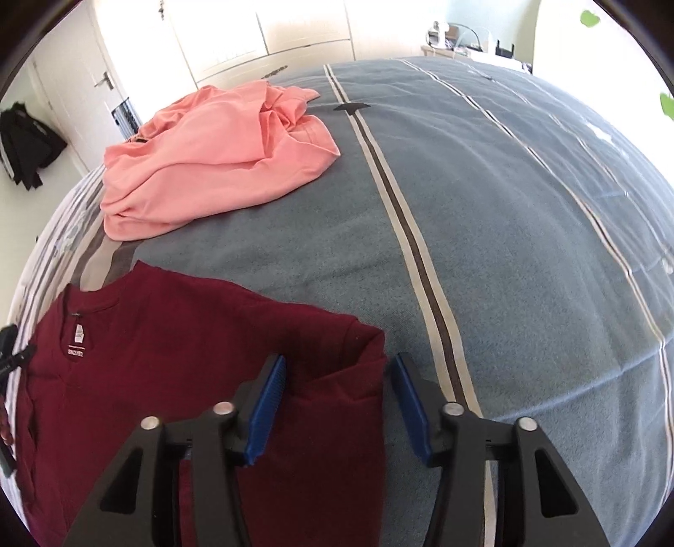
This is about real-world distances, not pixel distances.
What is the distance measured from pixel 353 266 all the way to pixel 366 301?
0.081 feet

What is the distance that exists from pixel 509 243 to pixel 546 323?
0.183ft

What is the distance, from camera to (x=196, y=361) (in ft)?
0.414

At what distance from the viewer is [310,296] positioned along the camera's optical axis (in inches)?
5.63

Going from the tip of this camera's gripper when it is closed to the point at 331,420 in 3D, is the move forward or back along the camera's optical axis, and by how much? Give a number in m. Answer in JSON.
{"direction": "back", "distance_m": 0.031}

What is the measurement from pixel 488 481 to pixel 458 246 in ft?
0.416

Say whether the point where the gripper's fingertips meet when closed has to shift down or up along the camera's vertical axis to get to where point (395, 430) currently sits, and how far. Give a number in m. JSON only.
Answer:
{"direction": "down", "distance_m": 0.023}

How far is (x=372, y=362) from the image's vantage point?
0.104 metres

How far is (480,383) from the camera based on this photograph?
0.330ft

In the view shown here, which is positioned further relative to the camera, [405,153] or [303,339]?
[405,153]

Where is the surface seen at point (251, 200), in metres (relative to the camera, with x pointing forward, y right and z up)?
(0.198, -0.071, 0.077)

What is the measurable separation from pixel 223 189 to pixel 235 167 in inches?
1.09

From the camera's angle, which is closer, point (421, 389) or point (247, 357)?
point (421, 389)

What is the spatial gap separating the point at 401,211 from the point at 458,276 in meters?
0.060

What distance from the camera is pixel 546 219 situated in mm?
140

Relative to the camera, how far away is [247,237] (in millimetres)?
181

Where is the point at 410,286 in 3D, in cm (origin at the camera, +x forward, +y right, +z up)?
(13.4, 3.8, 0.3)

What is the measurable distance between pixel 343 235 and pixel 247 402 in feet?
0.383

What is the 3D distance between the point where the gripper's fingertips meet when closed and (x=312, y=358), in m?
0.021

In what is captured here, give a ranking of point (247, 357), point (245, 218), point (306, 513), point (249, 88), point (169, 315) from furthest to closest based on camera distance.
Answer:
point (249, 88) > point (245, 218) > point (169, 315) > point (247, 357) > point (306, 513)

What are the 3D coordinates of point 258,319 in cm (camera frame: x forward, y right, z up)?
(12.6, -4.0, -1.3)

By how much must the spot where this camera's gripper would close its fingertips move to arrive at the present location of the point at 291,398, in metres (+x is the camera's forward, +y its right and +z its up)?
(-0.021, -0.022, -0.010)

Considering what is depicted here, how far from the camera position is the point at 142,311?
0.147m

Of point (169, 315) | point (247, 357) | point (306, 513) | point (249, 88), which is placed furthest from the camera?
point (249, 88)

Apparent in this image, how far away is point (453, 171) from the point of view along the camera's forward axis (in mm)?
178

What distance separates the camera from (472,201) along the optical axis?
15.8 cm

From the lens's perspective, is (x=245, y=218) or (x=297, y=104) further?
(x=297, y=104)
